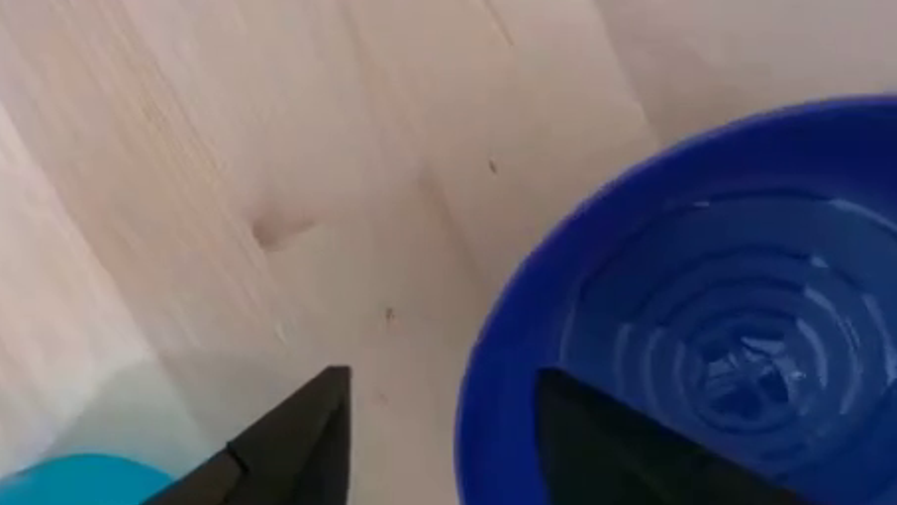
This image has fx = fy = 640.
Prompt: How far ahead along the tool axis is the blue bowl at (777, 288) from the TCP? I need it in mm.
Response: Roughly 31 millimeters ahead of the tips.

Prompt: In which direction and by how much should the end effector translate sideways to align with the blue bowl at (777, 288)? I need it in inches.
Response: About 2.8 inches right, I think.

